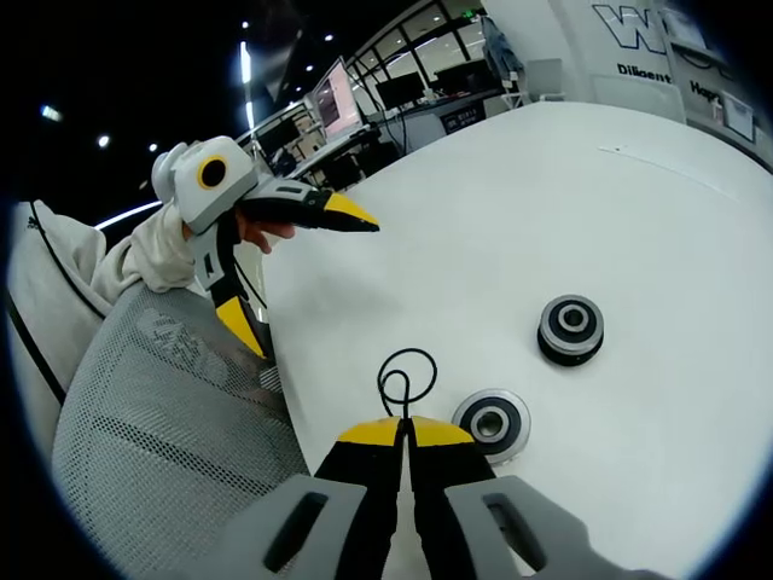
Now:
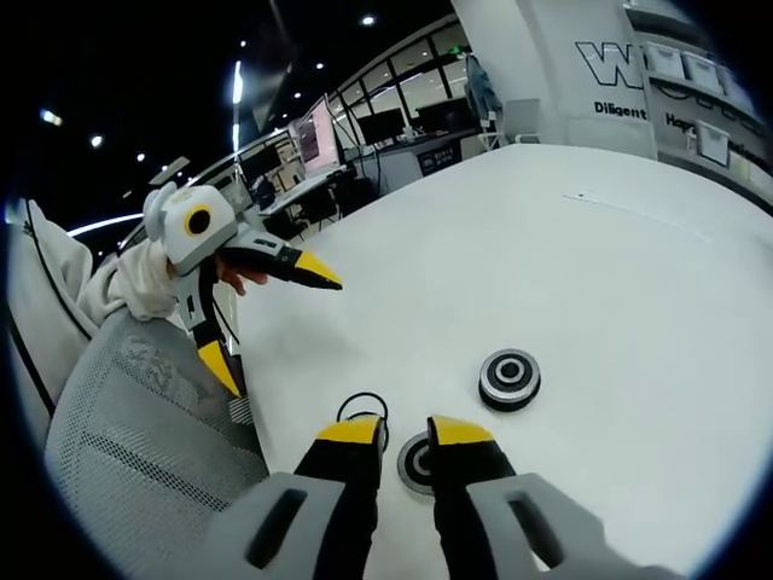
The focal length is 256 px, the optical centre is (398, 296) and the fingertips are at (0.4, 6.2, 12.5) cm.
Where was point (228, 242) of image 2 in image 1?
[248, 194]
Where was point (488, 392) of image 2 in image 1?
[551, 342]
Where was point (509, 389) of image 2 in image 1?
[574, 340]
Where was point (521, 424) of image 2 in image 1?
[586, 379]
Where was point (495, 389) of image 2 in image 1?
[559, 339]
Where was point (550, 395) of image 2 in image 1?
[615, 347]
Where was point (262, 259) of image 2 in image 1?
[287, 206]
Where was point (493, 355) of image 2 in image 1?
[553, 302]
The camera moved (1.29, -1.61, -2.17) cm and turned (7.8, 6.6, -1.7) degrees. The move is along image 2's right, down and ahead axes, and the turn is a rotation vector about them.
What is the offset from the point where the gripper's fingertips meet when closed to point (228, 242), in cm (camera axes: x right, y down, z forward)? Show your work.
In image 1: (248, 194)
Lens distortion: too large to triangulate
Depth by eye ≈ 21.0 cm
Right of the camera ≈ -16.9 cm
Down from the camera ≈ -5.4 cm
Offset = (right, down, depth) − fingertips = (-16.9, -5.4, 21.0) − (0.4, 6.2, 12.5) = (-17.3, -11.6, 8.5) cm
Is that point where the fingertips would close? no
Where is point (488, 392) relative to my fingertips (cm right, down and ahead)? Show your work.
In image 1: (551, 342)
Lens distortion: too large to triangulate
Depth by eye ≈ 15.0 cm
Right of the camera ≈ 5.8 cm
Down from the camera ≈ 6.1 cm
Offset = (right, down, depth) − fingertips = (5.8, 6.1, 15.0) − (0.4, 6.2, 12.5) = (5.4, -0.1, 2.5) cm
Is that point where the fingertips would close? no
